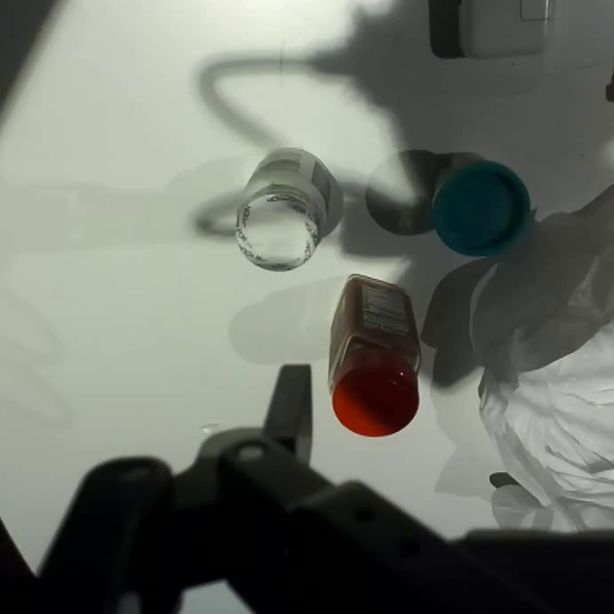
(1) Would a hand coming straight in from the left edge of the frame pass the red cap at (376, 377)'s horizontal position before reaching the white bottle at (281, 212)'s?
Solution: No
(2) With zero at the image's left edge, would a horizontal ruler reading at the white bottle at (281, 212) exceed one at the red cap at (376, 377)?
Solution: No
